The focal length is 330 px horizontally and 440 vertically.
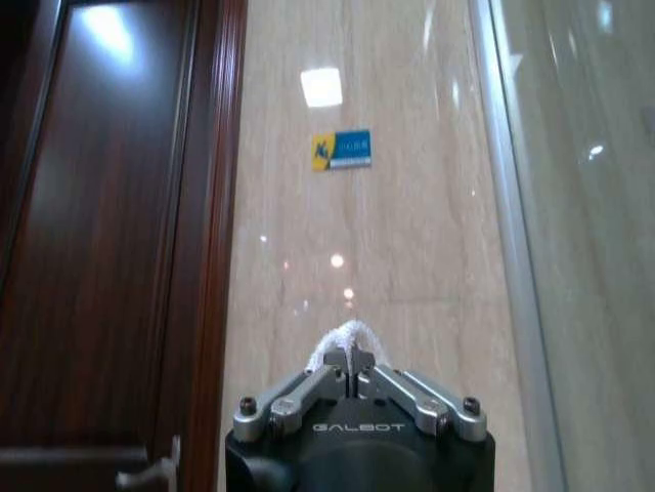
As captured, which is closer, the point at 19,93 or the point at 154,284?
the point at 154,284

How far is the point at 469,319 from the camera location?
1.909ft

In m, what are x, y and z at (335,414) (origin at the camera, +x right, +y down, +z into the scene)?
(0.001, 0.053, 0.145)

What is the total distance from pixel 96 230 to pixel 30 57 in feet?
1.705

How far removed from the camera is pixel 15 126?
918mm

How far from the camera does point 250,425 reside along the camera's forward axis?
5.16 inches

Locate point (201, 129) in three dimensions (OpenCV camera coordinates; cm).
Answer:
(-34.1, -23.6, 85.2)

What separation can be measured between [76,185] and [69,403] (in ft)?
1.345

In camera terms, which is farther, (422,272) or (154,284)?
(154,284)

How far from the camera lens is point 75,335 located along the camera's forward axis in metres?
0.754

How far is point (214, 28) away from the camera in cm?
92.8

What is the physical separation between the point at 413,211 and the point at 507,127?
21.1 cm

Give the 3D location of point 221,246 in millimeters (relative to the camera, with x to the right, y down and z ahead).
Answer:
(-216, -8, 640)

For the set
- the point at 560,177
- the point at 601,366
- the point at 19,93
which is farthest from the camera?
the point at 19,93

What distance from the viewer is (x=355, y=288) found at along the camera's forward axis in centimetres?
61.7

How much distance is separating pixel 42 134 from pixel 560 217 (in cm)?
125.0

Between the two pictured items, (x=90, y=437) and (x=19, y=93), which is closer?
(x=90, y=437)

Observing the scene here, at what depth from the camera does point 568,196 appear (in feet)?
1.936

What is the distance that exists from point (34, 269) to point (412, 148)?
0.922m

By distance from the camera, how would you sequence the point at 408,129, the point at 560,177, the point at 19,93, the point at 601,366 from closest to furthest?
the point at 601,366 < the point at 560,177 < the point at 408,129 < the point at 19,93

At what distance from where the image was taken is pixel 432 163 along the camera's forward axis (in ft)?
2.162

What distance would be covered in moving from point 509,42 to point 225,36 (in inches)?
23.98

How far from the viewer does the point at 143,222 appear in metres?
0.806
